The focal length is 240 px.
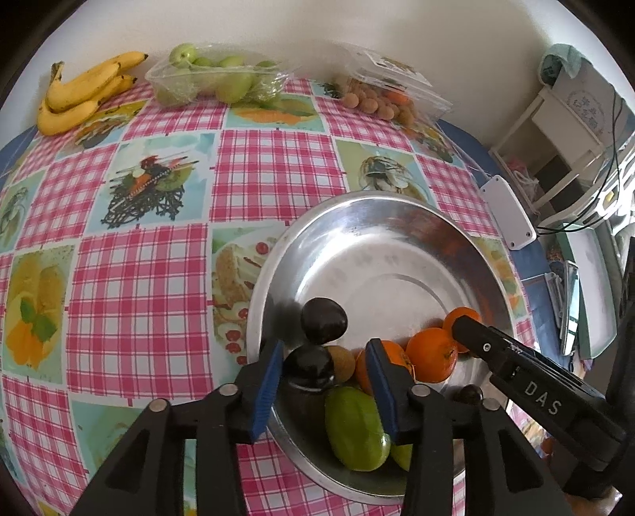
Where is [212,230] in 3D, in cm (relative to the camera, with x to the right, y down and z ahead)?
(-8.0, -3.7, 16.5)

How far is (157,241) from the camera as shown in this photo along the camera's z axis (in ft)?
0.485

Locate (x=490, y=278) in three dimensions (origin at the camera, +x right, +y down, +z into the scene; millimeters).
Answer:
(163, -1, 195)

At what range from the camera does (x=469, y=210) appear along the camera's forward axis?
0.280 meters

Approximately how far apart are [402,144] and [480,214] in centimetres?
14.8

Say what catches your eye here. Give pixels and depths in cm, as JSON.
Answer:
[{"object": "worktop", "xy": [134, 278], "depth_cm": 13.4}]

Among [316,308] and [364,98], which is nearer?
[316,308]

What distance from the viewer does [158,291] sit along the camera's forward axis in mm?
137

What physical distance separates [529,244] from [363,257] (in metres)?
0.374

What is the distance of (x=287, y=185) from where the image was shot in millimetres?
201

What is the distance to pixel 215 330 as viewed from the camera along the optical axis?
14.1cm

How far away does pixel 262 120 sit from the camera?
0.745 ft

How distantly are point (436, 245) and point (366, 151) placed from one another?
0.137m

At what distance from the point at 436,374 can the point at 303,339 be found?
0.303 ft

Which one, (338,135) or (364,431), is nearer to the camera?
(364,431)

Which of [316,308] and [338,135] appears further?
[338,135]

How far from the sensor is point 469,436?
0.188 ft

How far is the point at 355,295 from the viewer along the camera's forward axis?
0.584 feet
